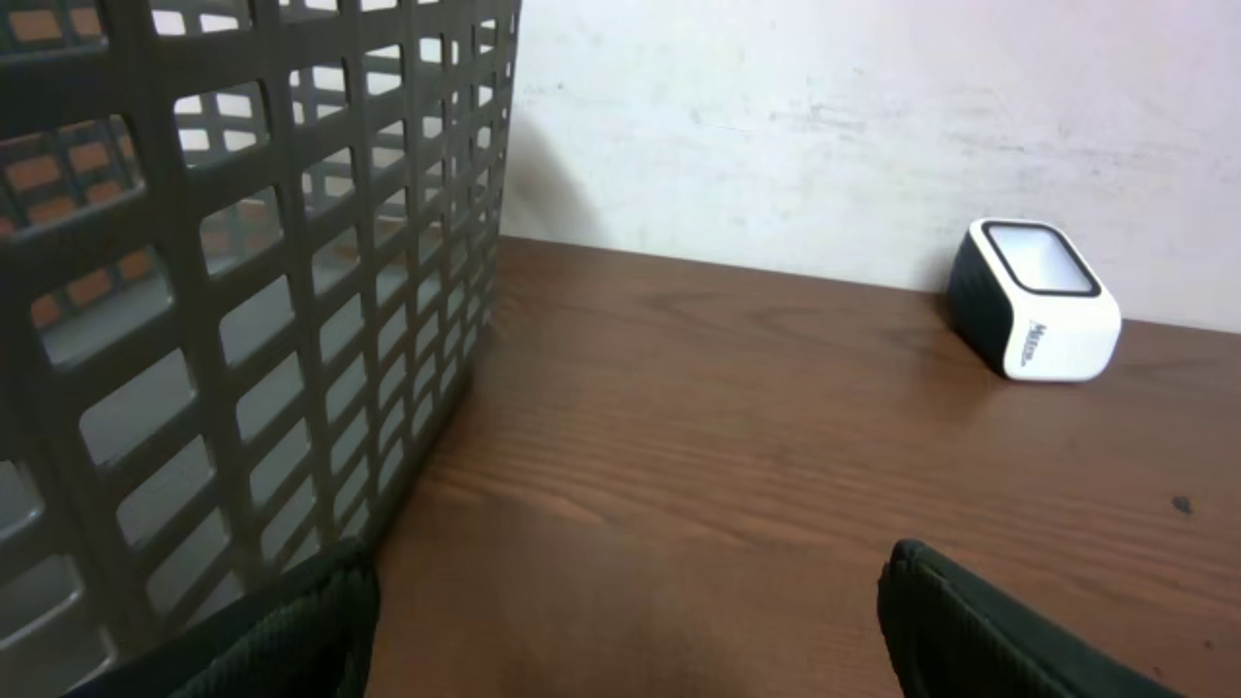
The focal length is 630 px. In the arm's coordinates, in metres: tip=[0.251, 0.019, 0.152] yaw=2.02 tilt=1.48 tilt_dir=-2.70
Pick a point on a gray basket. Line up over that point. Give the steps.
Gray basket: at (253, 148)
Where the gripper would land: below the image
Offset right in the image ~ -0.085 m
Offset up in the image ~ 0.075 m
Image right, in the arm's axes = (cos(yaw), sin(yaw)) = (cos(2.02), sin(2.02)) = (-0.434, 0.901)
Image up, in the arm's axes = (-sin(yaw), cos(yaw)) = (-0.901, -0.434)
Move = offset right * image right + offset up * image up = -0.085 * (-0.434, 0.901) + 0.075 * (-0.901, -0.434) = (-0.031, -0.109) m
Goal = tip + move = (0.251, 0.019) + (-0.031, -0.109) = (0.220, -0.090) m
Distance to move = sqrt((-0.031)**2 + (-0.109)**2) = 0.113 m
Lined up already (within 0.02 m)? 0.113 >= 0.02, so no
